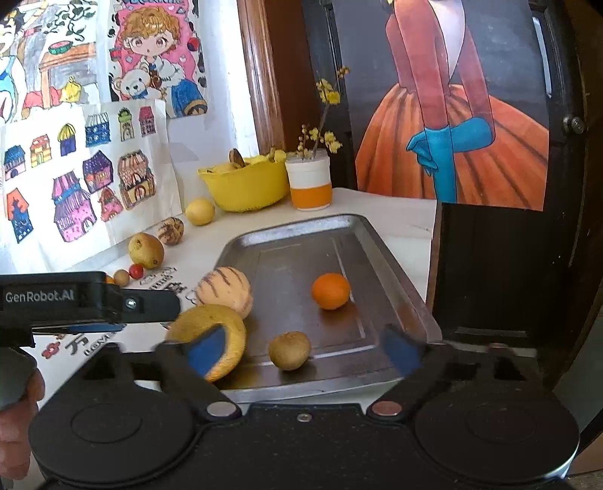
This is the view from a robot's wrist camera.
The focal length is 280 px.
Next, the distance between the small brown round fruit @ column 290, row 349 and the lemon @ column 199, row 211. 0.419 meters.
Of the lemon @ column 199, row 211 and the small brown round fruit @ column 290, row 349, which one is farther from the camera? The lemon.
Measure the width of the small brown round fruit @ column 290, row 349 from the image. 0.029 meters.
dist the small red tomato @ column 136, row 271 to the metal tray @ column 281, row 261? 0.214 meters.
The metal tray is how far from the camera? 0.348 meters.
